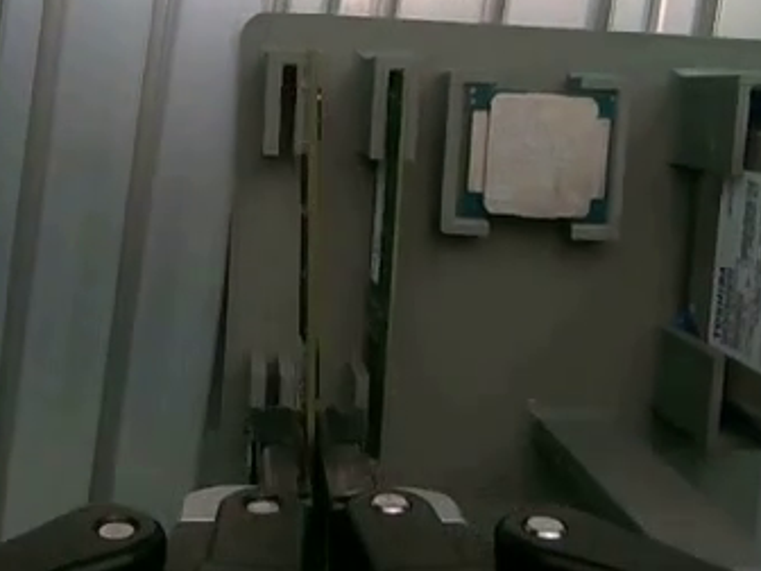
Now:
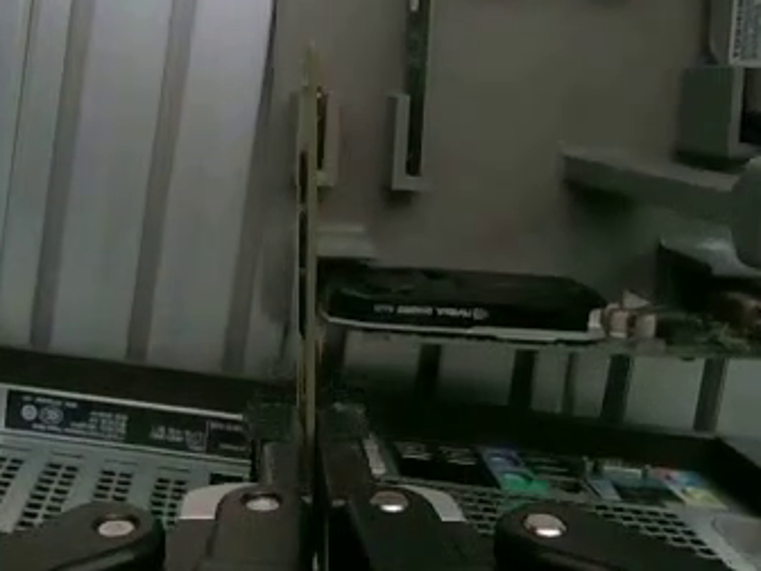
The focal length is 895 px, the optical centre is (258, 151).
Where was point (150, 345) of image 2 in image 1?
out of view
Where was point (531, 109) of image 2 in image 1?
[499, 369]
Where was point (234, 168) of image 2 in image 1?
[185, 426]
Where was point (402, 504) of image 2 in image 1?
on the gripper
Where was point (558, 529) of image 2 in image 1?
on the gripper
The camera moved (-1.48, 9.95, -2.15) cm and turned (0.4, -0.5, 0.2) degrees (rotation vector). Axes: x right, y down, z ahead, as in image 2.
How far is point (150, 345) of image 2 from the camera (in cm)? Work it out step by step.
Match in image 1: out of view, so can't triangulate
Depth by eye ≈ 36.0 cm
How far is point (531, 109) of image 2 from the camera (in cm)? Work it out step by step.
Match in image 1: (499, 369)
Lens distortion: small
Without the rotation = (499, 369) rotated by (-0.4, 0.5, -0.2) degrees = (509, 375)
Disparity in y = 375 - 109 = 266 px
Pixels from centre = 375 - 151 = 224 px
Depth = (focal length · move down - pixels from centre · move ahead) / disparity = (895 · 9.95 - 224 · (-2.15)) / 266 = (8905.25 - (-481.6)) / 266 = 9386.85 / 266 = 35.3 cm
